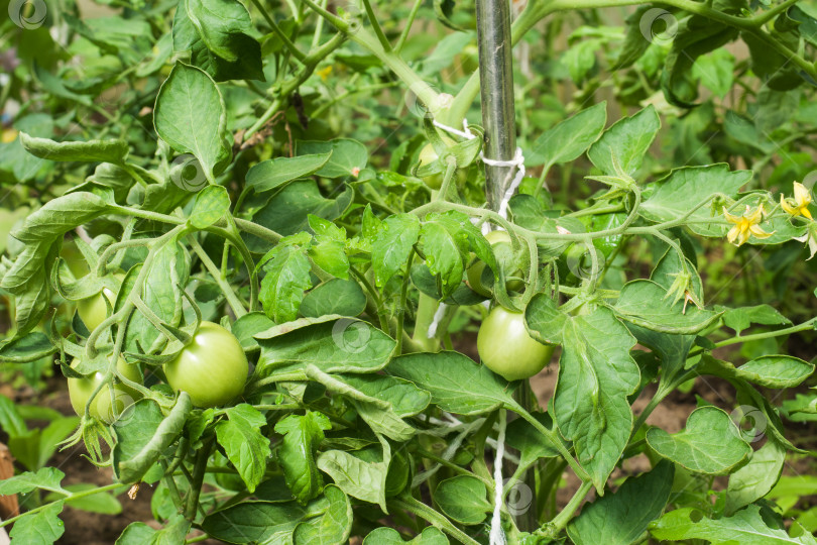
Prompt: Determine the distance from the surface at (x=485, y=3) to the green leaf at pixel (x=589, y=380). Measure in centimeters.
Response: roughly 30.8 cm

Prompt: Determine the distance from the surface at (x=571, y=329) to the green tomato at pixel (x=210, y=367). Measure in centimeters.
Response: roughly 24.8 cm

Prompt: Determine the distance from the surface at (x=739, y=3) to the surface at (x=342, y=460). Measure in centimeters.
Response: roughly 56.4 cm

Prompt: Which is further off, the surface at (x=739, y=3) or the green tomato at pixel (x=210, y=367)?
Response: the surface at (x=739, y=3)

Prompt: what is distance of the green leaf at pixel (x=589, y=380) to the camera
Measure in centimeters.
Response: roughly 71.5 cm

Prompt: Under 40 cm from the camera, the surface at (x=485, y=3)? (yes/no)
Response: no

